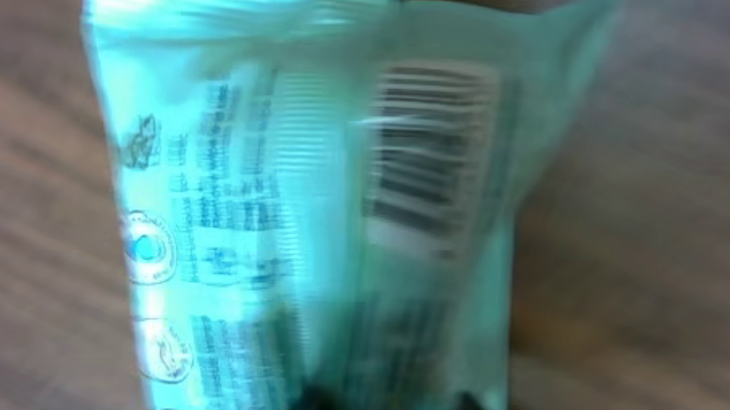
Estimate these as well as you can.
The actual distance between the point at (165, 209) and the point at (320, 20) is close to 1.6 in.
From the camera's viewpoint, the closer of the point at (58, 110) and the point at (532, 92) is the point at (532, 92).
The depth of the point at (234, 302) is 3.5 in.
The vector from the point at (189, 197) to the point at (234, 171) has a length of 0.4 in.
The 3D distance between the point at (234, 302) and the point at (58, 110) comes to 2.3 in.
